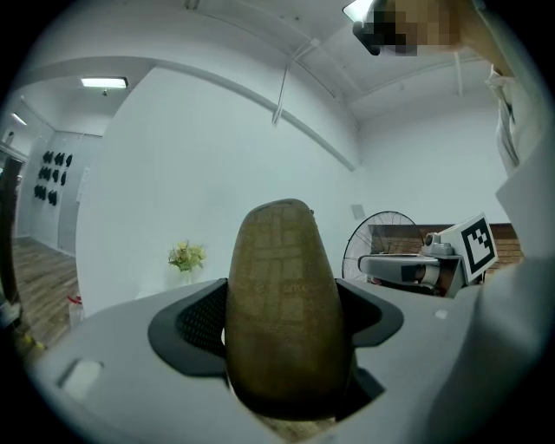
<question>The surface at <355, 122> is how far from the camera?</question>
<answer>approx. 154.1 cm</answer>
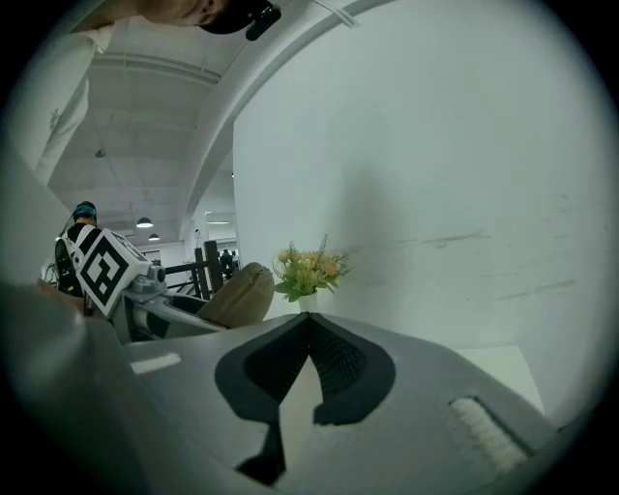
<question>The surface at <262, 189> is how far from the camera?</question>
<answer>approx. 62.3 cm</answer>
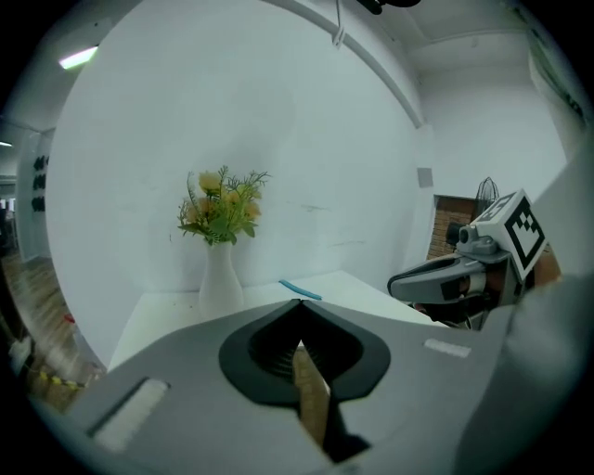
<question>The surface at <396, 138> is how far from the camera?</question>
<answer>approx. 71.8 cm</answer>
